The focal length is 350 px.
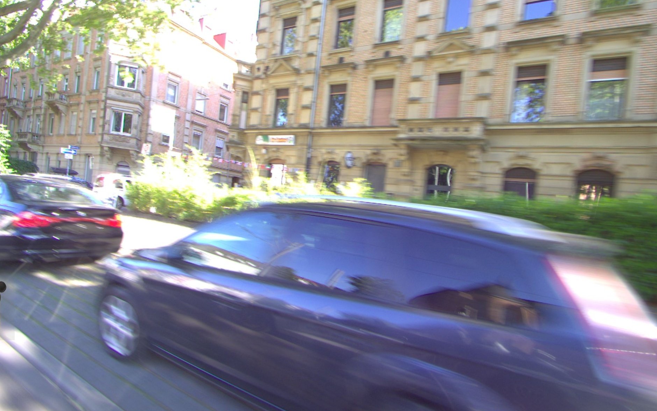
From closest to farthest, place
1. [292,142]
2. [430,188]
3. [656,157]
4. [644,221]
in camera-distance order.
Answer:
[644,221]
[656,157]
[430,188]
[292,142]

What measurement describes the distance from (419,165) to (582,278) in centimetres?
1413

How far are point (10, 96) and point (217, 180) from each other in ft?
84.6

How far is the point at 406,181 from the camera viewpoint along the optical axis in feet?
50.1

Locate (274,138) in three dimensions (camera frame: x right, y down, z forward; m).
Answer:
(-2.93, -3.52, 19.03)

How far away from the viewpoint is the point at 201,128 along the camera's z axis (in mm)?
34218

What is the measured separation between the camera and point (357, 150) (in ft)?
55.0

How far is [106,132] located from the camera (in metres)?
27.7

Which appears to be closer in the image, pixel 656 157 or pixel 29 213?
pixel 29 213

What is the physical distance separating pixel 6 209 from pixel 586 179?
51.7ft

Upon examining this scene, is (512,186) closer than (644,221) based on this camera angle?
No

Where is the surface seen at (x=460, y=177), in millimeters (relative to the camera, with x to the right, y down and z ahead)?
(5429, -1126, 14249)

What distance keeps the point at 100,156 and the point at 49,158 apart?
9461mm

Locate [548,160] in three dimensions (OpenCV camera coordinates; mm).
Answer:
(8132, -1590, 12735)

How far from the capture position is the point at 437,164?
14852 mm

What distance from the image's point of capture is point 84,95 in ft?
99.9

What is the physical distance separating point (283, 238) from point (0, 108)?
54621mm

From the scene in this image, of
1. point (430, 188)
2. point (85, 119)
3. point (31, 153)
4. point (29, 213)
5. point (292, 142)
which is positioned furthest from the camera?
point (31, 153)

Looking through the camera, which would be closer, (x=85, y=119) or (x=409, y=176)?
(x=409, y=176)

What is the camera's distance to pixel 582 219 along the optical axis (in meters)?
7.04

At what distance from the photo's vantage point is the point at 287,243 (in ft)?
7.09

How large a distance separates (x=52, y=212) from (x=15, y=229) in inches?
17.9

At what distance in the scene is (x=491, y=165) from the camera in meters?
13.8
